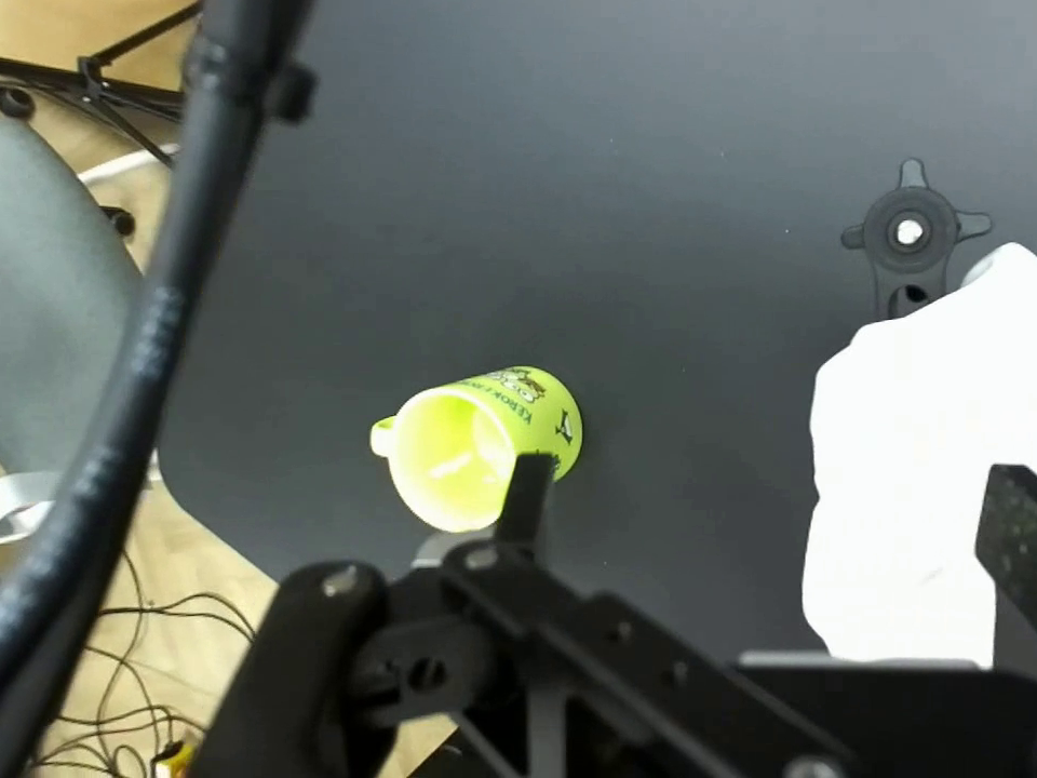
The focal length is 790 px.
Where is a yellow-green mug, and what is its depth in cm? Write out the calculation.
Pixel: (452, 466)
Opposite edges: (400, 494), (563, 386)
Size in the image = √((563 - 400)² + (494 - 386)²) = 196 px
Actual size ≈ 12.2 cm
Depth = focal length × actual size / size in the image = 790 × 12.2 / 196 = 49.2 cm
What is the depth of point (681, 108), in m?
0.47
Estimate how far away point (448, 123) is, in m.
0.53
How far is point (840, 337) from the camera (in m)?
0.46
